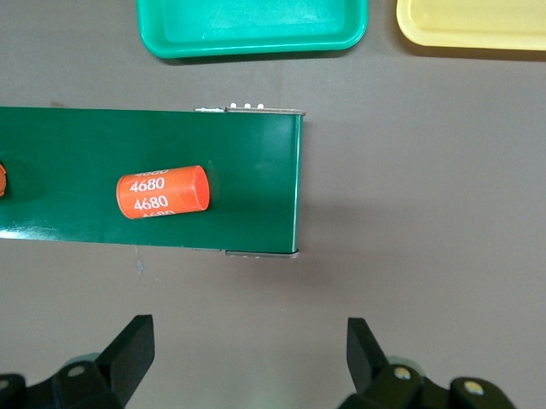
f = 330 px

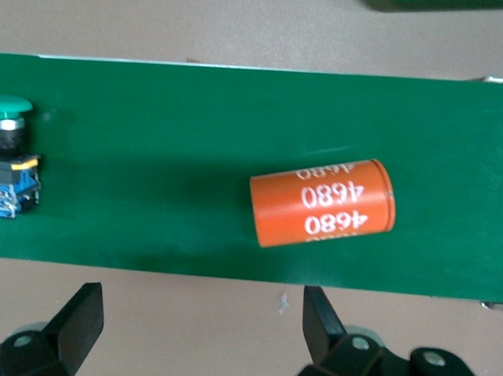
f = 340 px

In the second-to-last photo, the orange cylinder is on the left.
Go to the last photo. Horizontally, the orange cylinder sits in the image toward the right.
